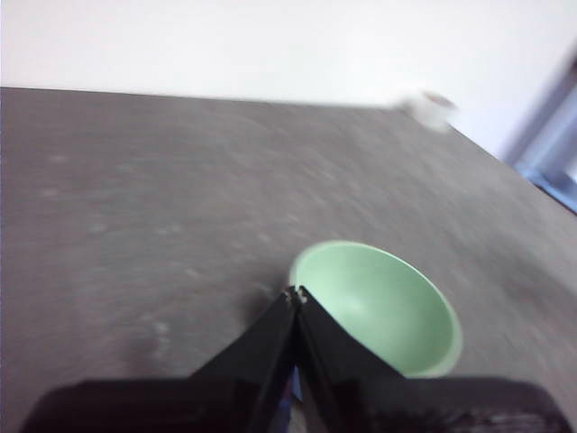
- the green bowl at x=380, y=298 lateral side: right
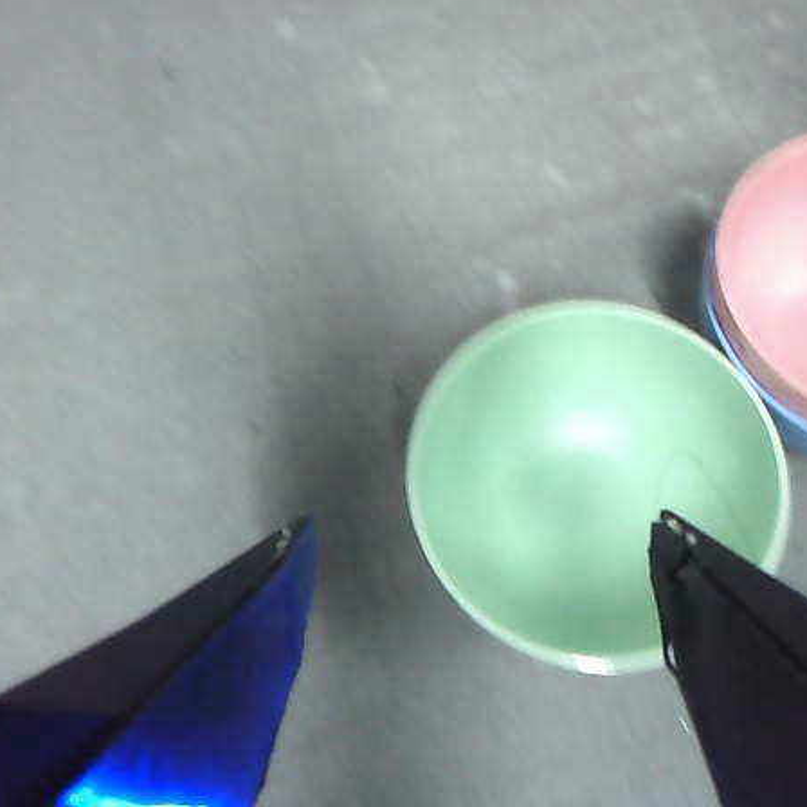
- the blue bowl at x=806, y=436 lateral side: right
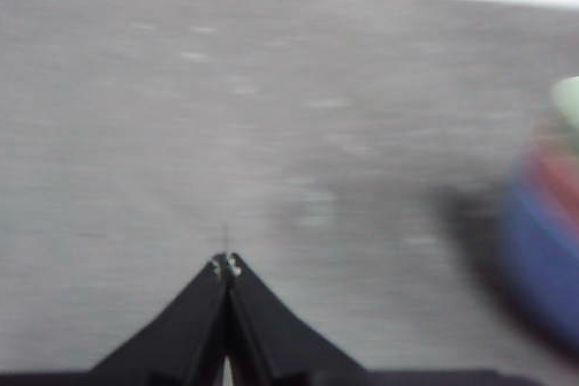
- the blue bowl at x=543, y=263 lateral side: right
